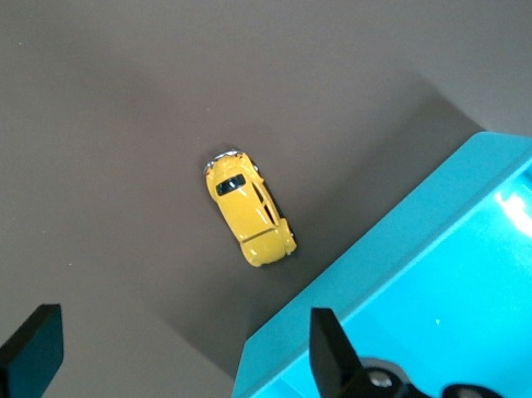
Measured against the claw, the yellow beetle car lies right.
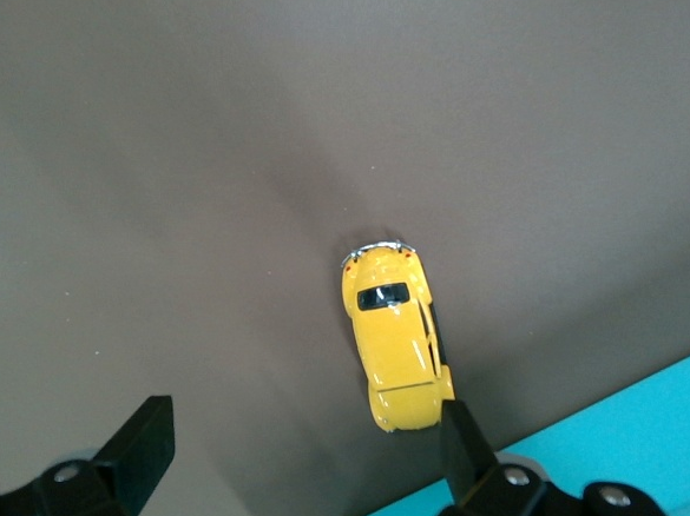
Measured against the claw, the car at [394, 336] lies right.
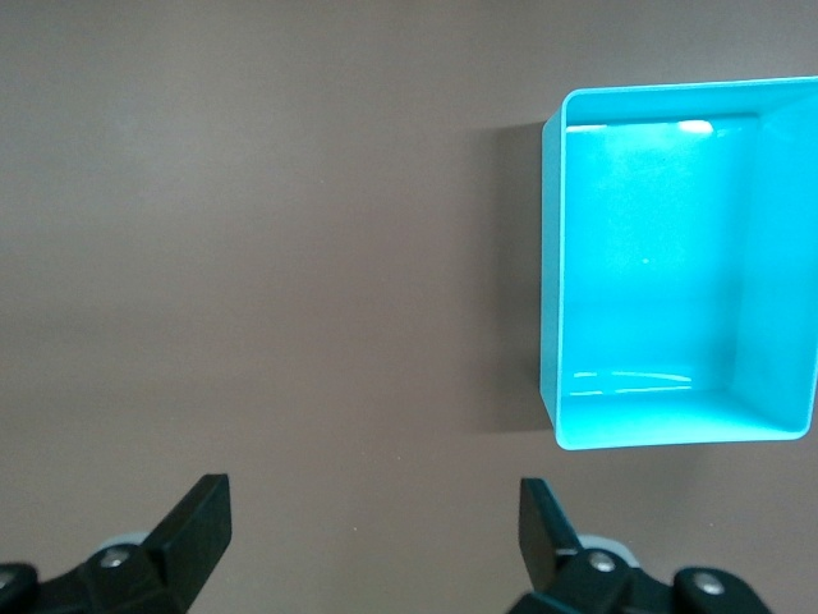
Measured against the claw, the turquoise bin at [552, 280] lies right.
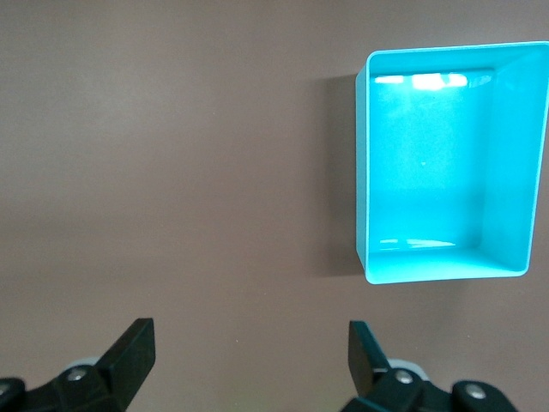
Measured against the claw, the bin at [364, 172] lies right.
